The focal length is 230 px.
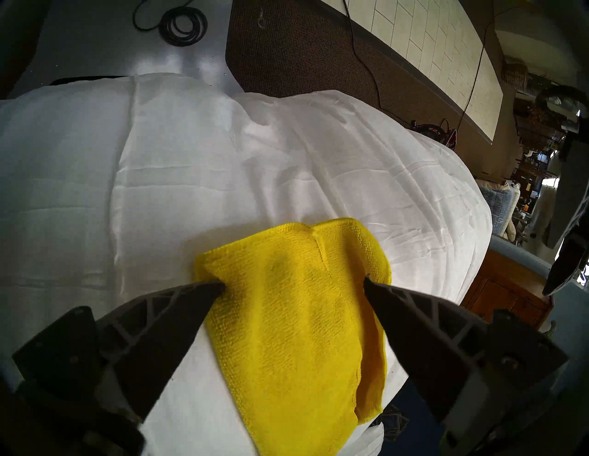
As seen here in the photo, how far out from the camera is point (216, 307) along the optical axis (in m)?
0.118

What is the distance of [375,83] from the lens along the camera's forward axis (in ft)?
3.696

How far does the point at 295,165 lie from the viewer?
25.3cm

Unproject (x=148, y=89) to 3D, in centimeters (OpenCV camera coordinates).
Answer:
(-16.4, -15.3, 22.7)

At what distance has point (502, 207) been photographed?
257.8 centimetres

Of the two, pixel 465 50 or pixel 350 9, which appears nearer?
pixel 350 9

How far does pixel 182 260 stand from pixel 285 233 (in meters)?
0.068

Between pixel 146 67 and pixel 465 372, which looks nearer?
pixel 465 372

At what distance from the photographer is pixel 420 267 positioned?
0.250 metres

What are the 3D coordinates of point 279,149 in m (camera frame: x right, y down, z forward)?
(-0.014, -0.087, 0.261)

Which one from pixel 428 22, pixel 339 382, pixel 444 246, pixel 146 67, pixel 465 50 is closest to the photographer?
pixel 339 382

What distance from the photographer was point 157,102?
0.211 metres

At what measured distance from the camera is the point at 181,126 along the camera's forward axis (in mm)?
205

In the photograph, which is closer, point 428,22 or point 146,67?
point 146,67

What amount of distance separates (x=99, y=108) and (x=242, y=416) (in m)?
0.276

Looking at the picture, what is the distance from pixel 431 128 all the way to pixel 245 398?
1801 millimetres

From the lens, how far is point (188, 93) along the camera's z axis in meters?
0.252

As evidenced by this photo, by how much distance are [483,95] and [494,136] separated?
169.4 cm

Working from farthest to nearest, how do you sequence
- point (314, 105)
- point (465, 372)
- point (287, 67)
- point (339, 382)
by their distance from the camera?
point (287, 67) > point (314, 105) > point (339, 382) > point (465, 372)

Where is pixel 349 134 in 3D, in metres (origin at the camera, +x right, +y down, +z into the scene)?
(0.090, -0.137, 0.338)

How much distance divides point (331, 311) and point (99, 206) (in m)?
0.173

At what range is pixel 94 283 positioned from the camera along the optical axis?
101 millimetres

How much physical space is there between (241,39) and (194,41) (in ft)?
0.662
